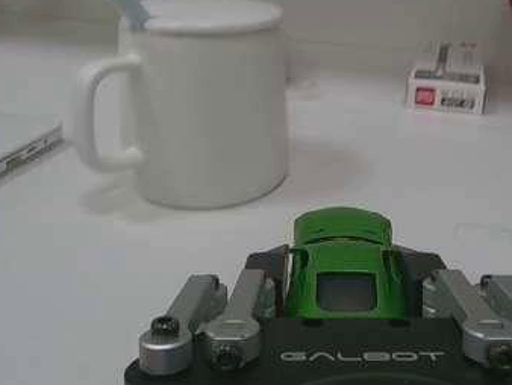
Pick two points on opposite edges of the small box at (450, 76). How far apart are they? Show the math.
True size ≈ 5.5 cm
Edge pixels: (411, 73), (484, 79)
Apparent size = √((484 - 411)² + (79 - 73)²) = 73 px
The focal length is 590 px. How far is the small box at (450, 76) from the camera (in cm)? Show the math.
Distance from the camera = focal length × true size / apparent size = 590 × 5.5 / 73 = 44.5 cm
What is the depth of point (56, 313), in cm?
22.8
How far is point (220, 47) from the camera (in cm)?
27.7
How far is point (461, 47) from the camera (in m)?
0.547
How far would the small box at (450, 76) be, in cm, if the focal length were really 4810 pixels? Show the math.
Distance from the camera = focal length × true size / apparent size = 4810 × 5.5 / 73 = 362.4 cm
